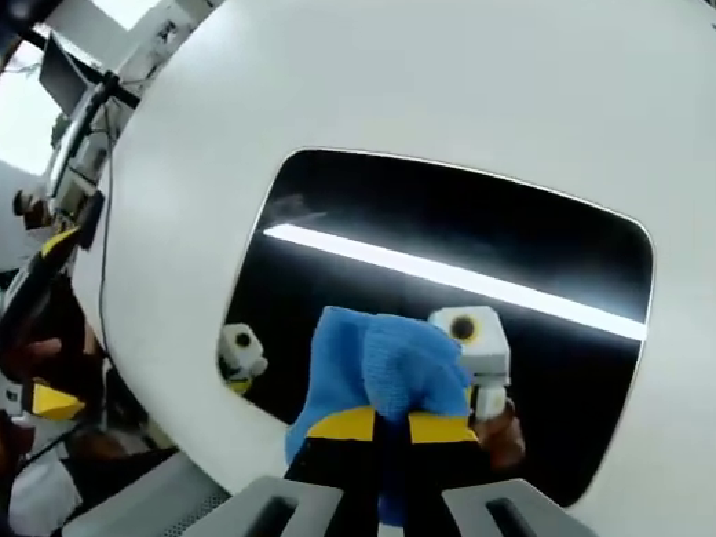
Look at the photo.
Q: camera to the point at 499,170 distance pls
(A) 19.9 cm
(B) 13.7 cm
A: B
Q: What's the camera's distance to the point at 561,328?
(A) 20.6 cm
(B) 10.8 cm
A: B
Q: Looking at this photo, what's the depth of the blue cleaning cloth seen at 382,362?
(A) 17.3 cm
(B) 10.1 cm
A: B
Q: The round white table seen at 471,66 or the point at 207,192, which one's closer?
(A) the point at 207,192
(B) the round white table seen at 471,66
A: B
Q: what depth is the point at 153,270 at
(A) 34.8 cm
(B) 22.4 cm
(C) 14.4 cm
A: B
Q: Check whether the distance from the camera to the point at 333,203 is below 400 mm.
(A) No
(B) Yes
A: B
